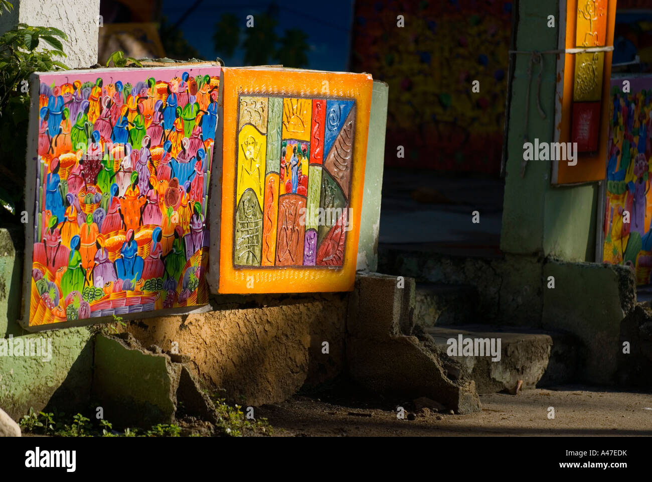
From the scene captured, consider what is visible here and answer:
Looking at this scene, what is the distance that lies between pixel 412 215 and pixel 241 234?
4.60m

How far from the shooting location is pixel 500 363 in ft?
20.9

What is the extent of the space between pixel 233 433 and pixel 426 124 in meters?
8.59

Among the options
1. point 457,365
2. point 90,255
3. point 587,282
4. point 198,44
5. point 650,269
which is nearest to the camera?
point 90,255

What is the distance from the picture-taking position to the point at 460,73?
1263 centimetres

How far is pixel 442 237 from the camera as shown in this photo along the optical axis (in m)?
8.46

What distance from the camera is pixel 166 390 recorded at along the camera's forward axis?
4758 millimetres

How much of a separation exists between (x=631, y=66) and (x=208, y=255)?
4.90m

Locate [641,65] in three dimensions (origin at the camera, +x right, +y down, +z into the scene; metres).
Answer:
(2.72, -1.51, 8.61)

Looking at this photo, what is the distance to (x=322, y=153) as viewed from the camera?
564cm

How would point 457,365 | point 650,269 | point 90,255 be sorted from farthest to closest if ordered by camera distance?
point 650,269
point 457,365
point 90,255

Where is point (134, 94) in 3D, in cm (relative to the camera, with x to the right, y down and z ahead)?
(-92, -71, 482)

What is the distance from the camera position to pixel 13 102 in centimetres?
478

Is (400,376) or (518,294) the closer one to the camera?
(400,376)

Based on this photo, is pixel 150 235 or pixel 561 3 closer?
pixel 150 235

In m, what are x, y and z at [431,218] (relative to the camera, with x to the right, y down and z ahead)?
(1.02, -0.22, 9.65)

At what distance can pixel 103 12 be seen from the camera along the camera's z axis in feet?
40.7

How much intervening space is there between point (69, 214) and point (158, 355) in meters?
0.79

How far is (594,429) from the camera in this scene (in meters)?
5.58

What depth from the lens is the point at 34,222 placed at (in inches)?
178

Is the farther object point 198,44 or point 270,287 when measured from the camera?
point 198,44

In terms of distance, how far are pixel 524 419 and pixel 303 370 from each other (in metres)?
1.31

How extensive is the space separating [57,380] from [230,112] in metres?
1.62
